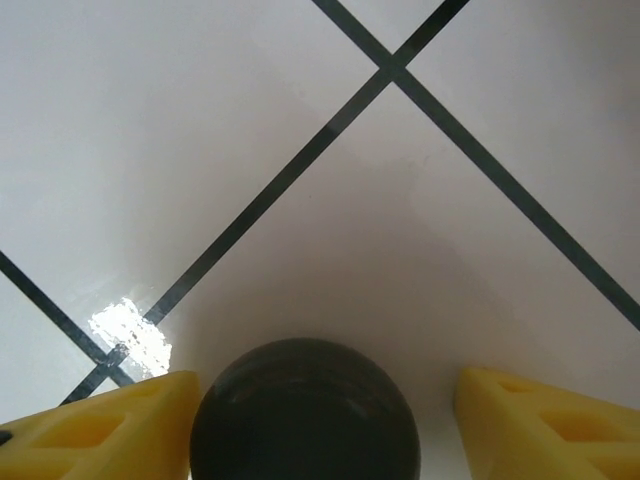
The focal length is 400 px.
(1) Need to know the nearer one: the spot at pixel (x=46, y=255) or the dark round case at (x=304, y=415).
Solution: It's the dark round case at (x=304, y=415).
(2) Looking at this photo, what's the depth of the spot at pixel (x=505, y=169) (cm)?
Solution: About 8.9 cm from the camera.
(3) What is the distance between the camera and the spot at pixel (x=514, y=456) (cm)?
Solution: Maybe 6.7 cm.
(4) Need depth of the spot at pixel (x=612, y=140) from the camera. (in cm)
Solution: Close to 8.6 cm.
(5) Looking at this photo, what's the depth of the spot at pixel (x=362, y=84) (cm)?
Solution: Estimated at 8.9 cm.
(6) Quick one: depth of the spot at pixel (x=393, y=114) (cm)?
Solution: About 8.9 cm.
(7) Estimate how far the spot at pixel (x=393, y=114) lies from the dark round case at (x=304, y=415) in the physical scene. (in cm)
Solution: 6.7 cm or so.
